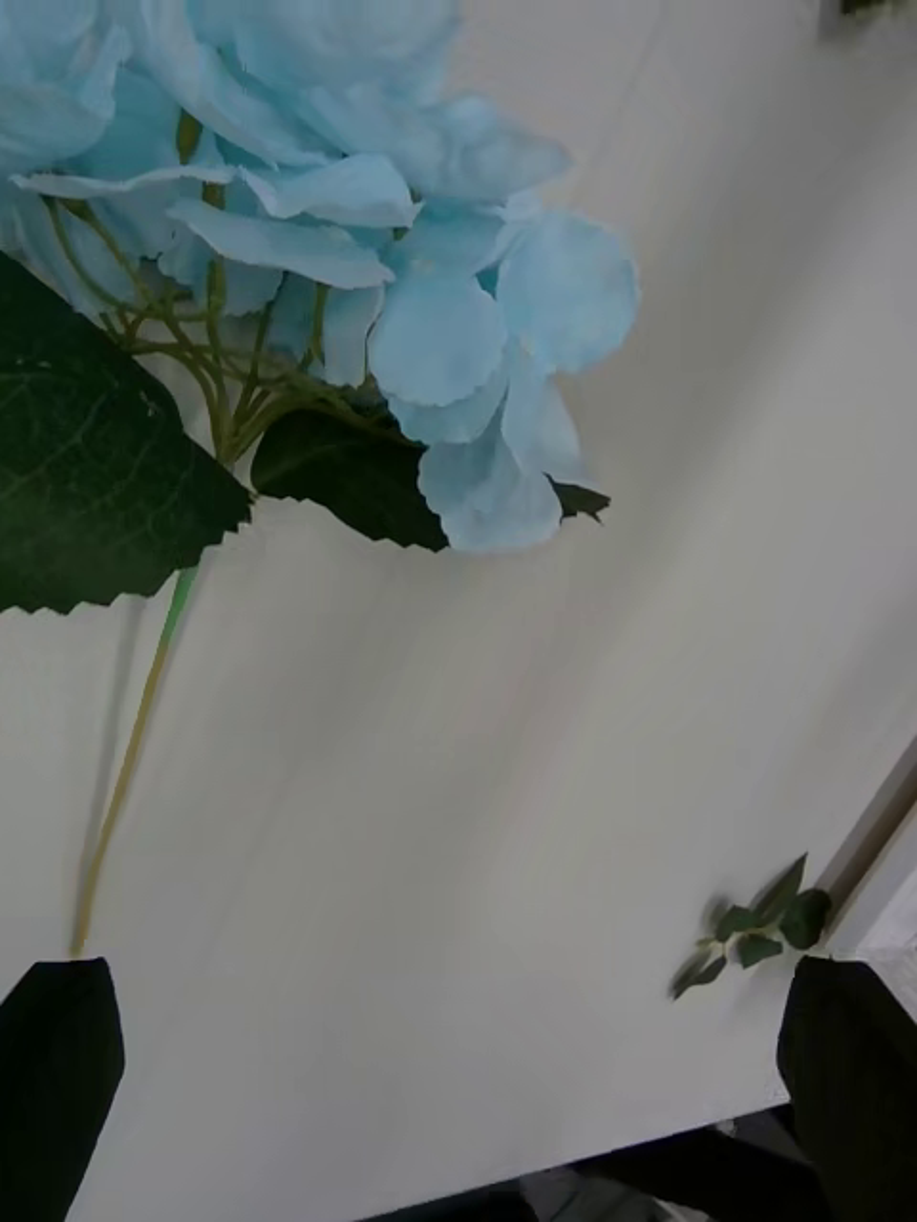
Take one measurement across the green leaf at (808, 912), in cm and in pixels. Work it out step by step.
Actual size ≈ 4.4 cm
Edge pixels: (792, 946), (820, 890)
Apparent size = √((820 − 792)² + (946 − 890)²) = 63 px
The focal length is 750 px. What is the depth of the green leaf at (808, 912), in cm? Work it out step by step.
Depth = focal length × actual size ÷ apparent size = 750 × 4.4 ÷ 63 = 52.4 cm
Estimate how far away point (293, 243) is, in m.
0.11
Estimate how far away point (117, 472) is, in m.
0.13
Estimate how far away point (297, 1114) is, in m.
0.35
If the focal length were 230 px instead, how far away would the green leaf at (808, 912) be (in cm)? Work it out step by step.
Depth = focal length × actual size ÷ apparent size = 230 × 4.4 ÷ 63 = 16.1 cm
